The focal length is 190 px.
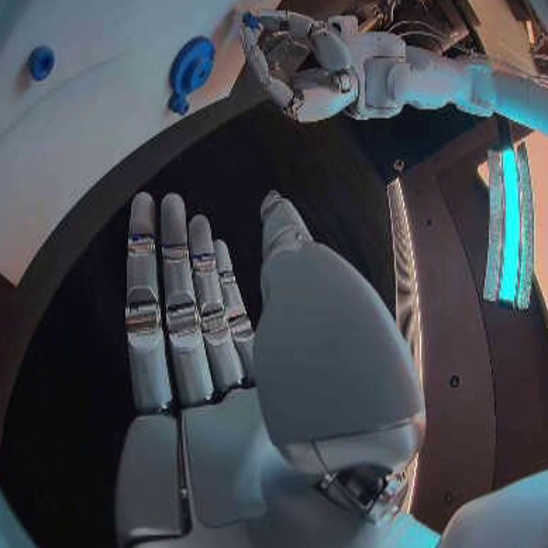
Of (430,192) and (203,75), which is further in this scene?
(430,192)

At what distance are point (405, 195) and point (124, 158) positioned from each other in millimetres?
3028

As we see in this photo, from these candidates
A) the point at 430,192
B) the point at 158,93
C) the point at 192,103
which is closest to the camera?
the point at 158,93

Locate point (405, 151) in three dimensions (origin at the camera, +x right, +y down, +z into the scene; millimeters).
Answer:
(1974, -1491, 2234)

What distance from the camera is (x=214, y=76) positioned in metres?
0.216

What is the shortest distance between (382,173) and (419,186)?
660mm

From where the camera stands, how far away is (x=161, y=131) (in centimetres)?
20.4

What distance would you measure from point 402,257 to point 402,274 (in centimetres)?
19.2

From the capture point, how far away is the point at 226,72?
231mm

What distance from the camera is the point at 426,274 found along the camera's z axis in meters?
1.593

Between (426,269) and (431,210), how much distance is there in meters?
0.707

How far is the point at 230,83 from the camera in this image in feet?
0.897

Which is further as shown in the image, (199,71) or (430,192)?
(430,192)

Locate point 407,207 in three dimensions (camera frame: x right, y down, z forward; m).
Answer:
(1.808, -0.721, 2.131)

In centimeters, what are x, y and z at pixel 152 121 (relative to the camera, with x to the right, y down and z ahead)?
(-14.5, -14.5, 17.2)

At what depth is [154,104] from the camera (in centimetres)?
15.4

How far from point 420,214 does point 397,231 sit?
0.351 metres

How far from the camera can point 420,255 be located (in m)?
1.732

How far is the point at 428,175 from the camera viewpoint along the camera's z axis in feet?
6.578

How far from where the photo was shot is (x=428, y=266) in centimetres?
159.6

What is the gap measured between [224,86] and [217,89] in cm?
2.1

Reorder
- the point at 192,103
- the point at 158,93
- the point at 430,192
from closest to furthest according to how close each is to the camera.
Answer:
the point at 158,93 → the point at 192,103 → the point at 430,192
